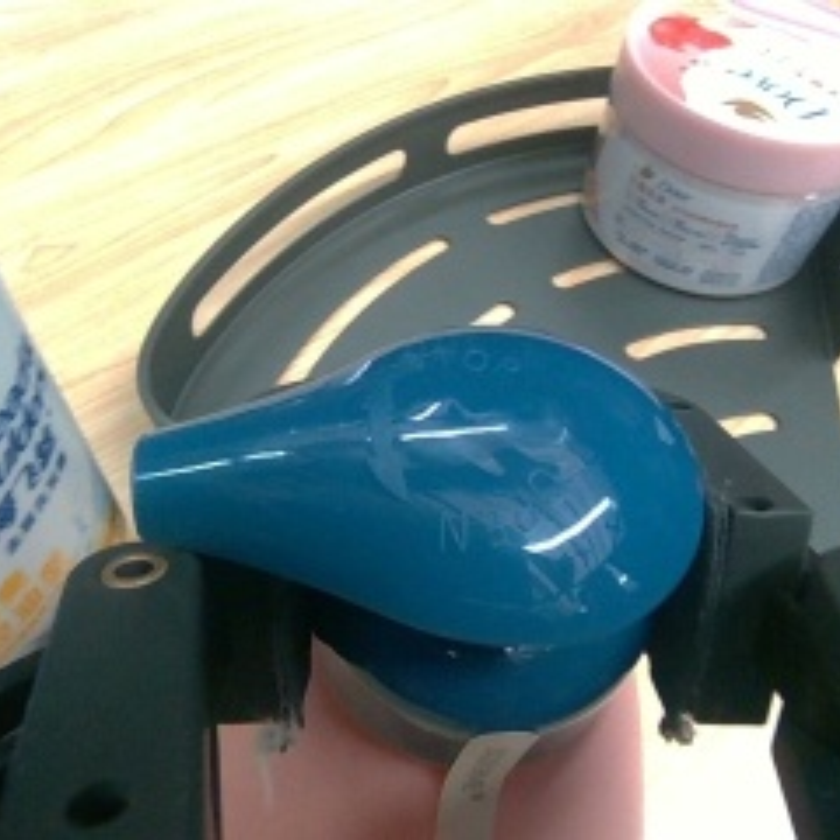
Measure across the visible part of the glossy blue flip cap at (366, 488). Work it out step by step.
Real span ~ 5.6 cm
Edge pixels: (134, 488), (701, 488)
Span in pixels = 701 - 134 = 567 px
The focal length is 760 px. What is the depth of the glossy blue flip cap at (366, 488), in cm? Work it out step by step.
Depth = focal length * real span / span in pixels = 760 * 5.6 / 567 = 7.5 cm
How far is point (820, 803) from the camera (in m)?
0.07
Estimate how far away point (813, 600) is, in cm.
7.0
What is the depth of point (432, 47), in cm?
37.7
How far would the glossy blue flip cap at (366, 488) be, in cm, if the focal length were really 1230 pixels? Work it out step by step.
Depth = focal length * real span / span in pixels = 1230 * 5.6 / 567 = 12.1 cm
